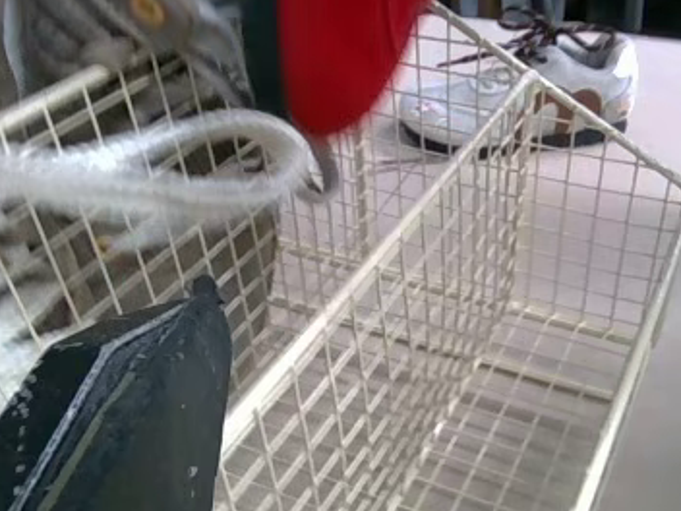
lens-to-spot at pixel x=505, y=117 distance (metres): 0.245
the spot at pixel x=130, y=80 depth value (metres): 0.196
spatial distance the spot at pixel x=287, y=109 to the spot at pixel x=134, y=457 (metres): 0.131
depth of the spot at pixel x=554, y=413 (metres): 0.321
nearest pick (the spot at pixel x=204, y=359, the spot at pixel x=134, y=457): spot at pixel x=134, y=457
